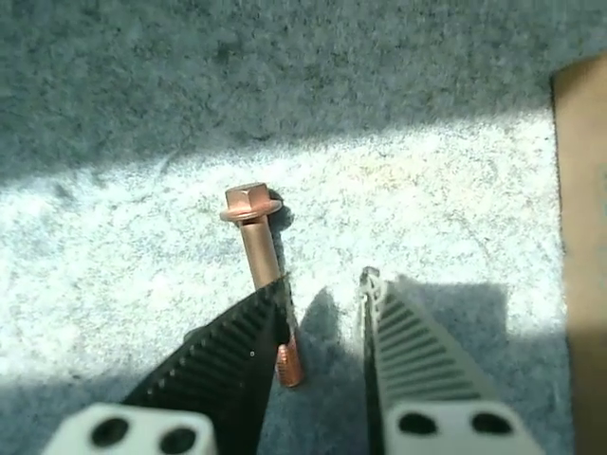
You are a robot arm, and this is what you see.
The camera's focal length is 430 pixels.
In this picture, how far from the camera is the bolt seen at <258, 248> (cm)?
14.2 cm
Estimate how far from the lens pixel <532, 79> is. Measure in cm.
15.0 cm
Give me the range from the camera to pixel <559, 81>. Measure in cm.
14.5 cm
